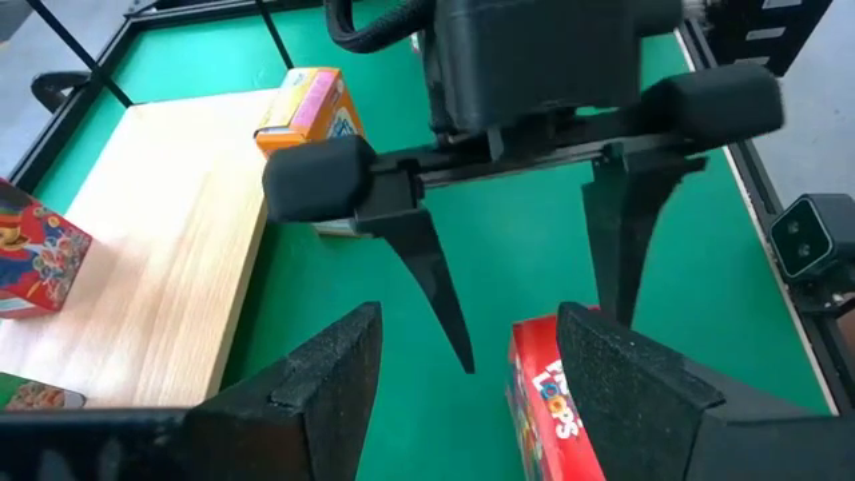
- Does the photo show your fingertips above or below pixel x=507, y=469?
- The fingertips appear above pixel x=507, y=469 in the photo.
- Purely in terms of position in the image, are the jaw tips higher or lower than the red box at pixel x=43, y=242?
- In the image, the jaw tips appear lower than the red box at pixel x=43, y=242.
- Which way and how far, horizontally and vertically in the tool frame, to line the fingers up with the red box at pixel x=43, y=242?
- Move the gripper 12.1 in left and 2.1 in down.
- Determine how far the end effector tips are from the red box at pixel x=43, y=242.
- Distance is 14.8 in.
